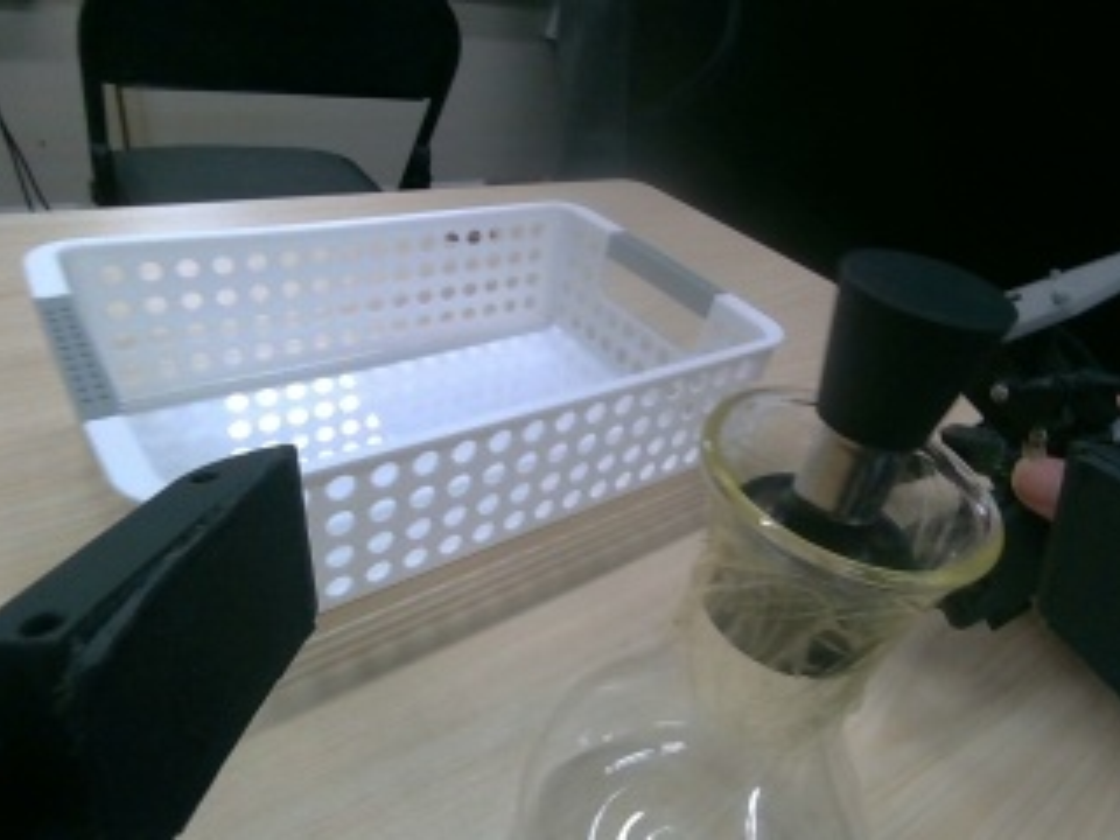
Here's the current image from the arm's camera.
Input: Which side of the image would the perforated basket at <488, 358> move toward on its way to the flask, the left or the right?
Output: right
Input: Suppose the perforated basket at <488, 358> doesn't move. Would the flask have to travel farther from the camera or closer to the camera to reach it?
Output: farther
Input: is the perforated basket at <488, 358> too wide for a gripper opening of 40 cm?
Output: no
Input: To head to the flask, should the perforated basket at <488, 358> move down or up in the image?
Output: down
